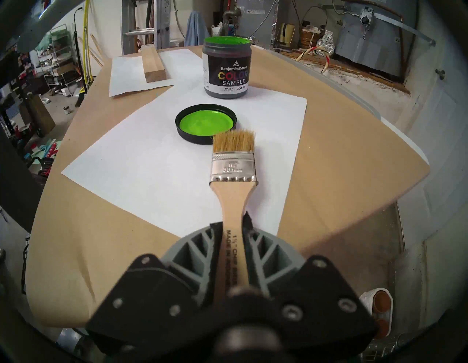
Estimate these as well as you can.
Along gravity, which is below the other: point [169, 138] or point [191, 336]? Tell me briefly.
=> It's point [169, 138].
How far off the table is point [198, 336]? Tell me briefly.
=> It's 6.3 cm up.
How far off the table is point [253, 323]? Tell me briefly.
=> Its height is 6.2 cm.
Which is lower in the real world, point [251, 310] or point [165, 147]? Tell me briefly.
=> It's point [165, 147].
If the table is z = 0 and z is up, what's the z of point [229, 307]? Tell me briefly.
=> Its height is 5.8 cm.
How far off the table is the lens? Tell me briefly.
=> The camera is at 12.5 cm.
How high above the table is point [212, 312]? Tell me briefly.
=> It's 5.9 cm up.
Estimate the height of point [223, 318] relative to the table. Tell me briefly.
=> It's 6.1 cm up.
